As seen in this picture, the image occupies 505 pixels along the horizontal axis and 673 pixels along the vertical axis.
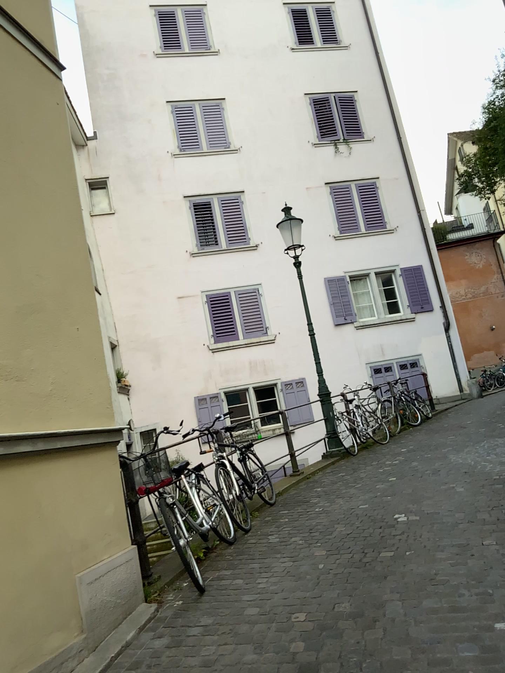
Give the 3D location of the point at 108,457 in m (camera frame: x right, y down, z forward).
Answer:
(-1.01, 0.85, 3.90)

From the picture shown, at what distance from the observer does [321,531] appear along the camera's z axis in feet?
16.0

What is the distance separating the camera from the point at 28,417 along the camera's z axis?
3162 mm

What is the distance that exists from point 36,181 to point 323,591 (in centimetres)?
328

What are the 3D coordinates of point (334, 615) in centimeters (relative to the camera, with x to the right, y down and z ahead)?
(46, 159, 319)

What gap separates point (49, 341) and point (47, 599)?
4.80ft

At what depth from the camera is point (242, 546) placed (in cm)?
481

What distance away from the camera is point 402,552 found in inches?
157

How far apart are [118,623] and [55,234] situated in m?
2.55

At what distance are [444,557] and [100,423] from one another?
2.50 metres

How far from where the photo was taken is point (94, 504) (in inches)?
141

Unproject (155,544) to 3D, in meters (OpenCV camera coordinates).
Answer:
(-0.81, 1.74, 4.66)

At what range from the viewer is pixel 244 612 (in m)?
3.43

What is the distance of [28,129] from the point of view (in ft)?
12.6

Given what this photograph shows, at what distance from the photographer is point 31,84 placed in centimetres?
398

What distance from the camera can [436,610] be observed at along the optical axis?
304 centimetres
